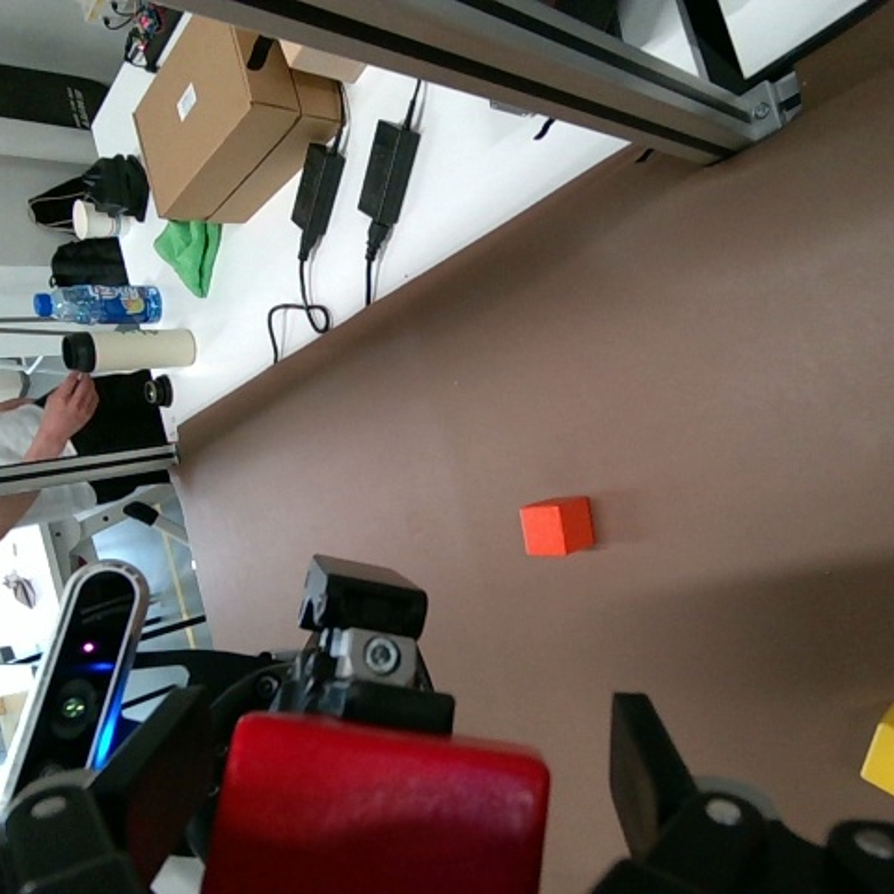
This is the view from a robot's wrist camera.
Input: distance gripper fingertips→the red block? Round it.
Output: 3 cm
